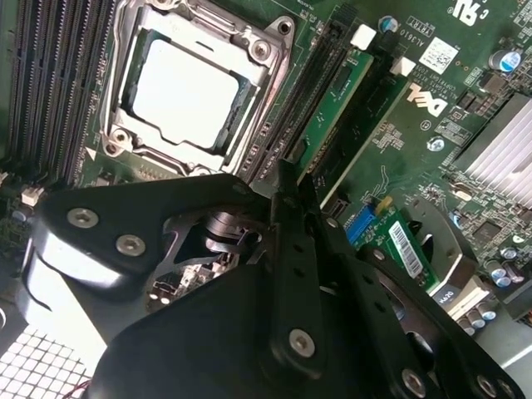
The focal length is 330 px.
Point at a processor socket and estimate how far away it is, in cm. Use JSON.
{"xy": [198, 74], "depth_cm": 15.1}
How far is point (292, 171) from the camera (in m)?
0.157
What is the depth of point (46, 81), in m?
0.162
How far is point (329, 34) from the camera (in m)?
0.135
